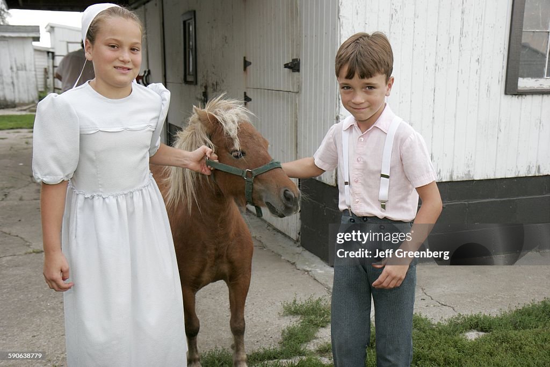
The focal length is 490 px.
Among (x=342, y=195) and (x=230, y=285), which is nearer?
(x=342, y=195)

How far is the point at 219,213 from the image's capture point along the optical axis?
8.05 ft

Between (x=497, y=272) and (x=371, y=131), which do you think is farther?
(x=497, y=272)

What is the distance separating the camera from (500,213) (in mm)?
4656

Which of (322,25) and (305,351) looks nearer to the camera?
(305,351)

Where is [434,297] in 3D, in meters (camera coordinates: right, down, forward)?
(1.22, 0.87, 3.73)

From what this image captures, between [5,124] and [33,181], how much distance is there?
28.2 feet

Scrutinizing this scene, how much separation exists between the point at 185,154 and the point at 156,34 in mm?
8962

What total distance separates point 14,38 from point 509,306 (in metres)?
22.7

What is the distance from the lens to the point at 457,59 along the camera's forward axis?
4.25 metres

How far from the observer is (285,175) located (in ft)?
7.12

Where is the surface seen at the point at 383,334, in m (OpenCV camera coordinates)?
(0.45, 0.62, 2.01)

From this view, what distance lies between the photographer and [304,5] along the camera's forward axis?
434 cm

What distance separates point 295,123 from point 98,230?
3.20 m

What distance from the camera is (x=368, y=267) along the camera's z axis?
1.98 m

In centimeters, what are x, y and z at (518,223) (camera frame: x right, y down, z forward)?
(237, 39, 475)

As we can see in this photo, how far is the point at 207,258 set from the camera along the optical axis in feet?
8.30

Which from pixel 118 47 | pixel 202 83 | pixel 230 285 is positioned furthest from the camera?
pixel 202 83

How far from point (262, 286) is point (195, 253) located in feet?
5.04

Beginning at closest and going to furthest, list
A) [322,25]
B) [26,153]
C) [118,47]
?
[118,47]
[322,25]
[26,153]

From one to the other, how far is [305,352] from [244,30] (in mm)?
4100

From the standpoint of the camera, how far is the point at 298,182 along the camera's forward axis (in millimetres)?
4832

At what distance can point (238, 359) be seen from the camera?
2773 mm
